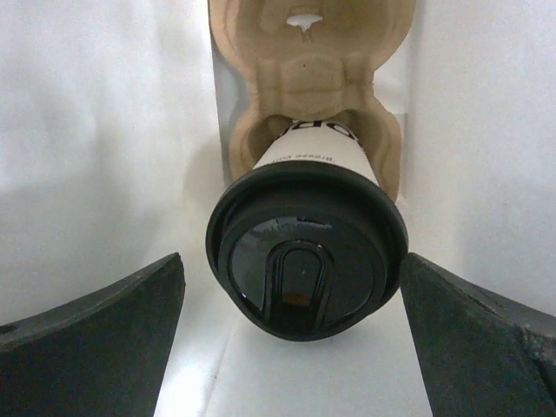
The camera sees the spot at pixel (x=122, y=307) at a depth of 9.7 centimeters.
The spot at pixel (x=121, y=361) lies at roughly 9.7 centimeters from the camera.
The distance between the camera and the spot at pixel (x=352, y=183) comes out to 12.8 centimeters.
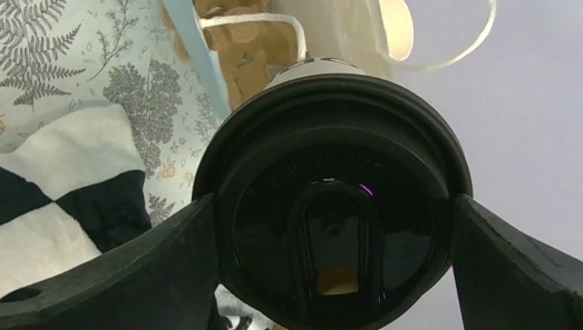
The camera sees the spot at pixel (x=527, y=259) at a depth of 8.6 centimeters.
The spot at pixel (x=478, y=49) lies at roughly 70.0 centimeters from the camera.
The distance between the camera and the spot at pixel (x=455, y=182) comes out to 14.1 centimeters.
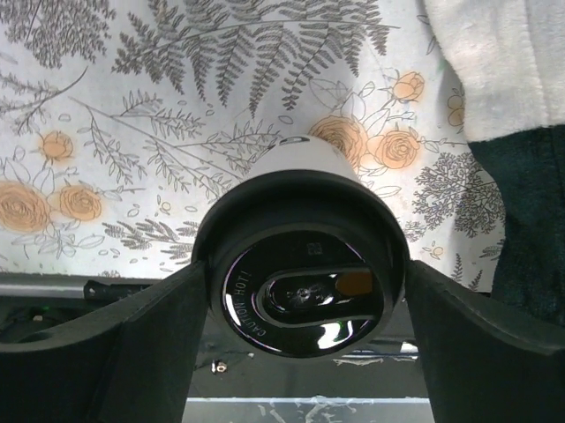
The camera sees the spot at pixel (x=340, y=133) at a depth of 24.1 centimeters.
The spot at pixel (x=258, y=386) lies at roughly 34.6 centimeters from the camera.
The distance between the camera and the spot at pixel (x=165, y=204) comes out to 26.6 centimeters.
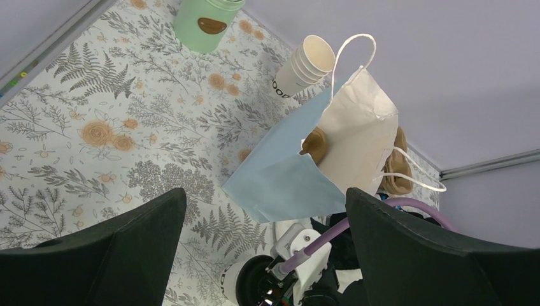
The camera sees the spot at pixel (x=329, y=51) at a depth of 60.0 centimeters.
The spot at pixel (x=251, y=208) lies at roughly 52.5 centimeters from the camera.
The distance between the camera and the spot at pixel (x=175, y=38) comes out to 58.9 centimeters.
